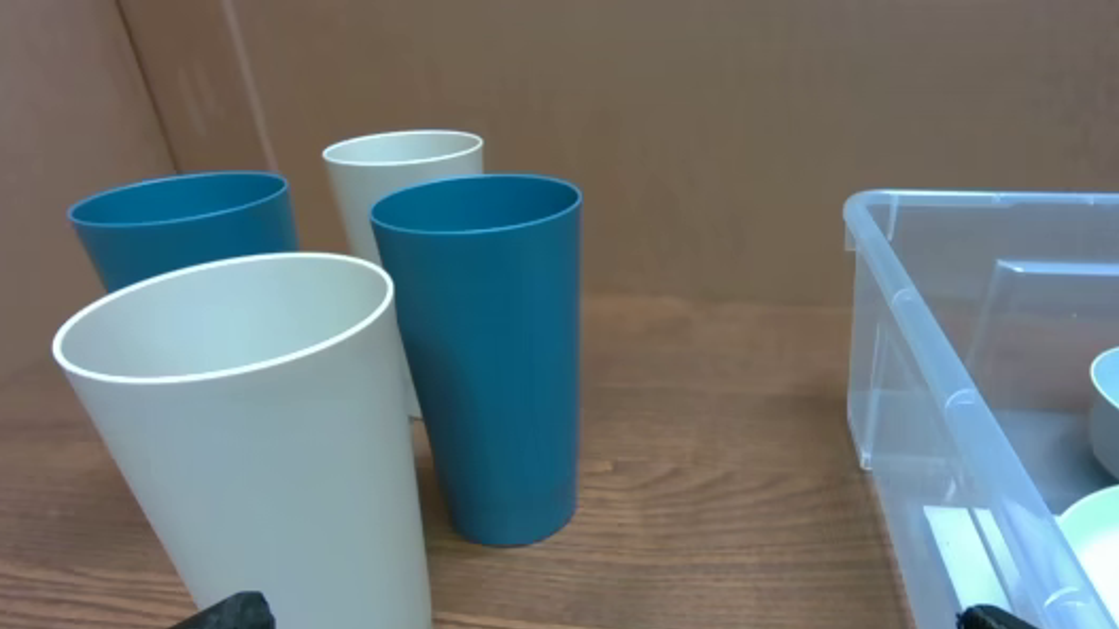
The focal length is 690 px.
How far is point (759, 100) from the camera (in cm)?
52.9
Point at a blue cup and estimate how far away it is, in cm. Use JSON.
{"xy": [478, 232], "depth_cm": 25.5}
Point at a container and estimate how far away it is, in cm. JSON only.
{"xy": [1011, 283], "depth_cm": 39.9}
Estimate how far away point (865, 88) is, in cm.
51.3
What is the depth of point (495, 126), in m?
0.570
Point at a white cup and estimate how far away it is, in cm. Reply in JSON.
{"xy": [289, 498], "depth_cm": 19.2}
